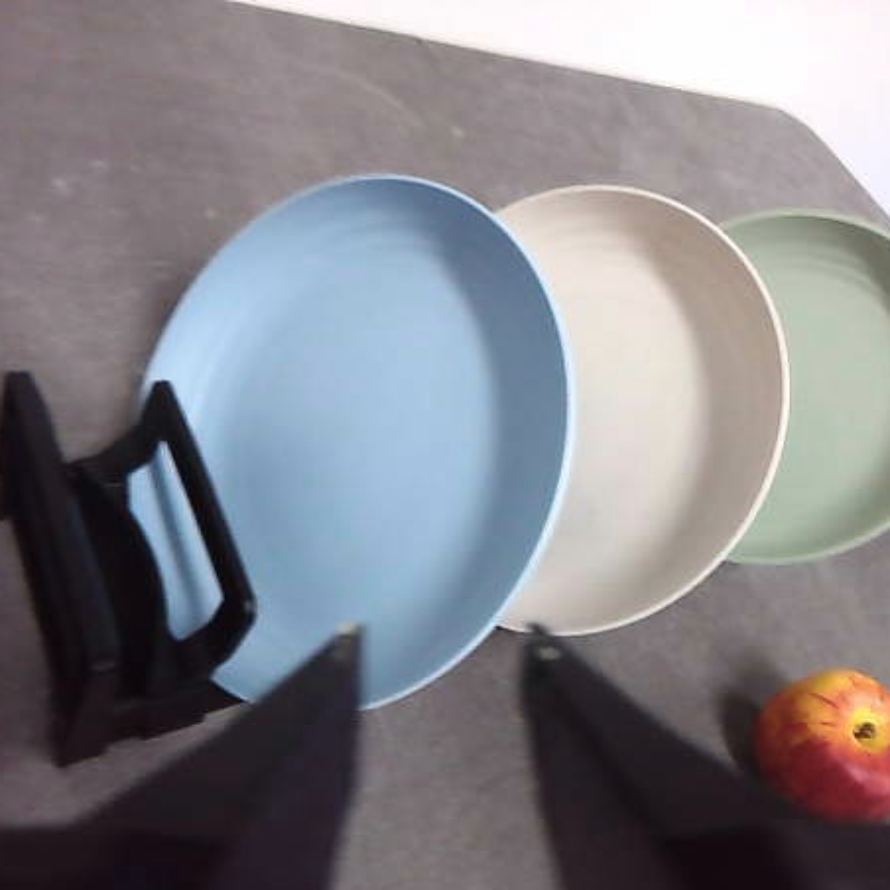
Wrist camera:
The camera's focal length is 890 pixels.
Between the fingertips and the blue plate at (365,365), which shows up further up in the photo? the blue plate at (365,365)
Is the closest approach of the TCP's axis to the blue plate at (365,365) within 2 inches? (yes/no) yes
